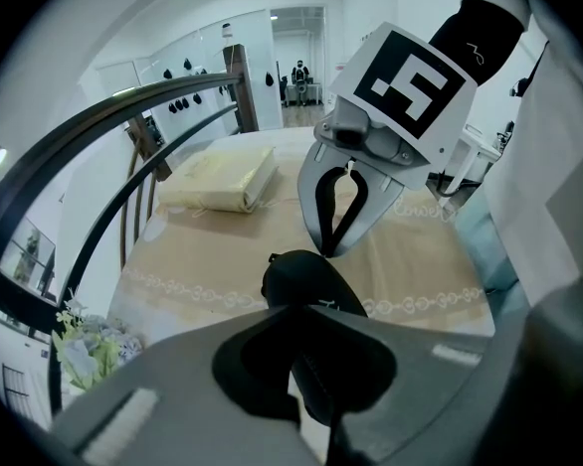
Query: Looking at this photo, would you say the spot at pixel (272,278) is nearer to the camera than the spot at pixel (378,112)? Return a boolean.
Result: false
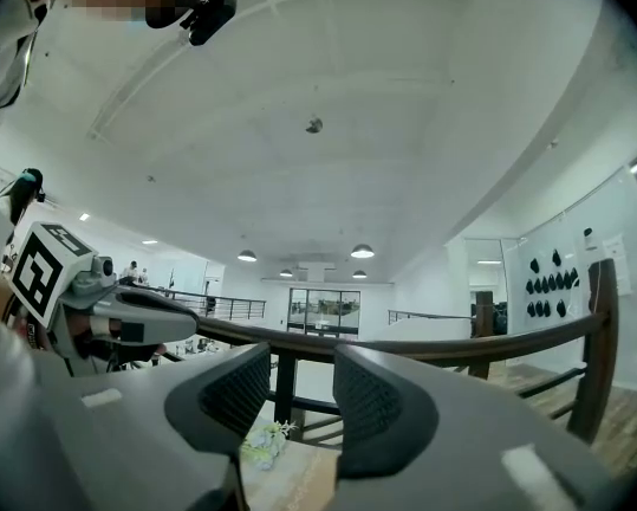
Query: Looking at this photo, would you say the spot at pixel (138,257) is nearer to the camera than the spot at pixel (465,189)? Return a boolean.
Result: false
